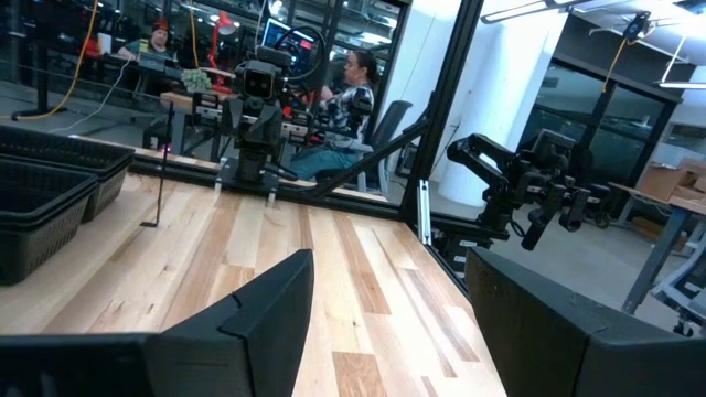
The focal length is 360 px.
- What's the camera depth reading for the surface at column 397, row 88? A rough figure will do. Tell me briefly.
- 3.8 m or so.
- What's the camera depth reading for the surface at column 627, row 152? A rough figure will do. Tell me briefly.
- 4.3 m or so.
- What's the camera depth reading for the surface at column 601, row 102? A rough figure will do. Tell me briefly.
- 4.2 m or so.
- What's the camera depth reading for the surface at column 623, row 42? A rough figure will do. Tell me briefly.
- 3.8 m or so.
- What's the camera depth reading for the surface at column 431, row 269? A rough figure will do. Tell me briefly.
- 0.6 m or so.
- What's the camera depth reading for the surface at column 504, row 78? A rough figure will do. Tell me briefly.
- 3.6 m or so.
